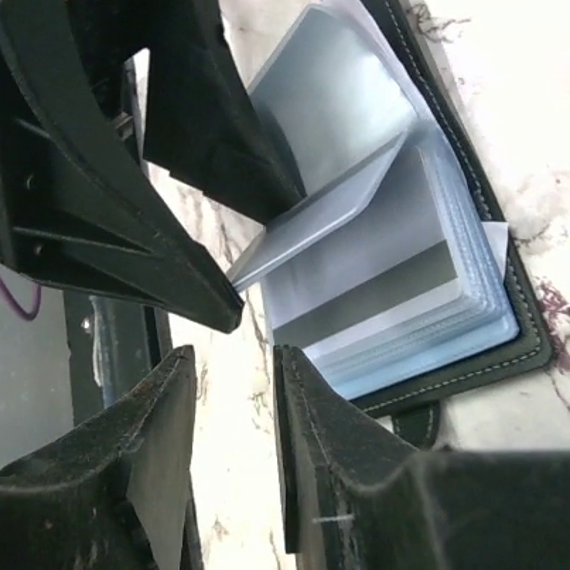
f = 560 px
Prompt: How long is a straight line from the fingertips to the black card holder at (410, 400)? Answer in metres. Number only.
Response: 0.068

